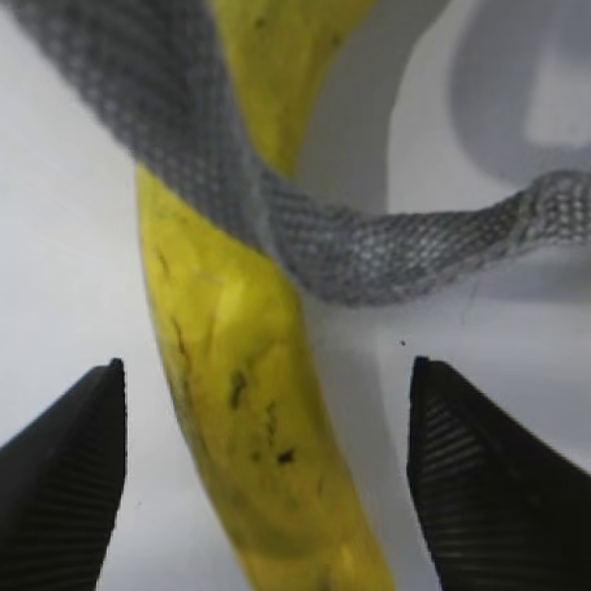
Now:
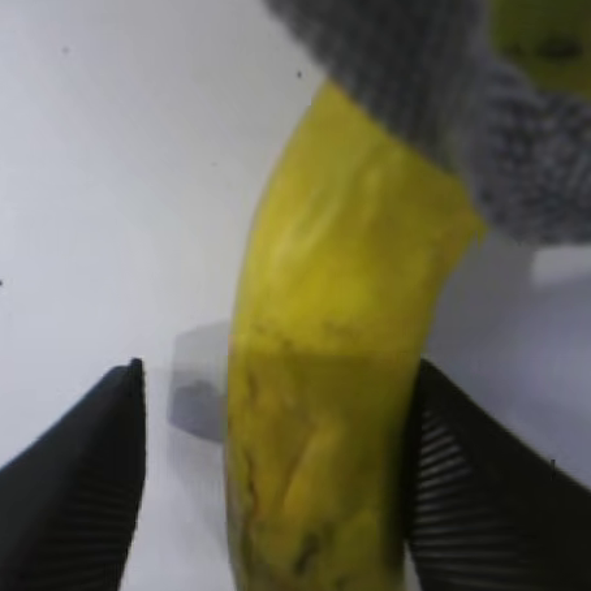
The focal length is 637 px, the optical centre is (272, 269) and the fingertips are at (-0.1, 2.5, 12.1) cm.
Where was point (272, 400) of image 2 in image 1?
[181, 270]
